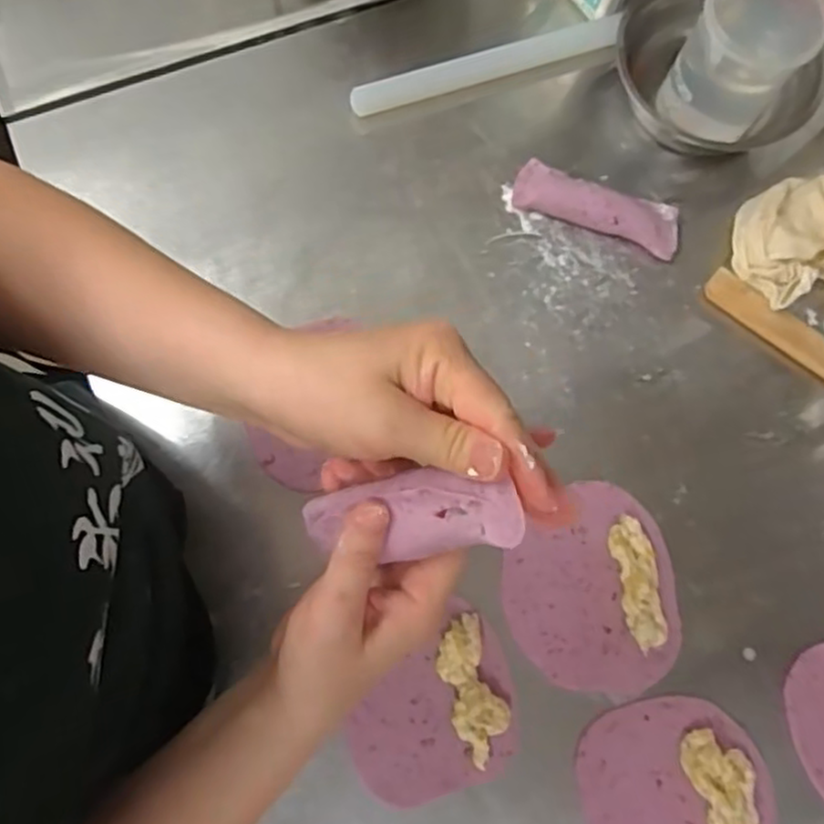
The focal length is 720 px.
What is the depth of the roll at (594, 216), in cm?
66.6
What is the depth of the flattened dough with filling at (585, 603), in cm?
58.6
